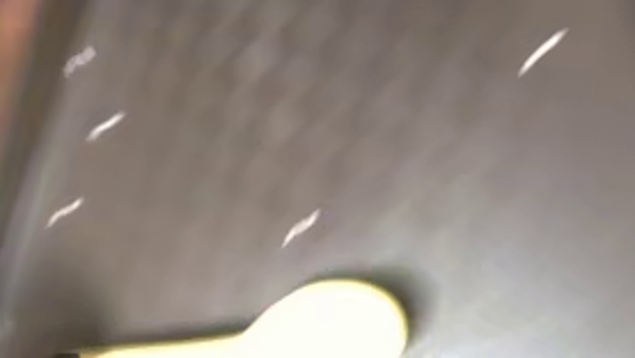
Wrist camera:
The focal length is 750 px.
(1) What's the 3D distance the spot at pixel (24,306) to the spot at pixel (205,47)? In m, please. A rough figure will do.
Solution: Around 0.13 meters, point to point.
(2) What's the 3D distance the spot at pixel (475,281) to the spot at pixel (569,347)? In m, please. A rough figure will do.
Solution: Around 0.03 meters, point to point.
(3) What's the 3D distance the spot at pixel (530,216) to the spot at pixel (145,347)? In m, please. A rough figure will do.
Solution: Around 0.15 meters, point to point.
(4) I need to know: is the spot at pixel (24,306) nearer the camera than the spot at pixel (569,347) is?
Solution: No.
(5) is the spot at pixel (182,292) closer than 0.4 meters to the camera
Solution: Yes.
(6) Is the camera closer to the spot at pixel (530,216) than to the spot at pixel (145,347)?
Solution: Yes.
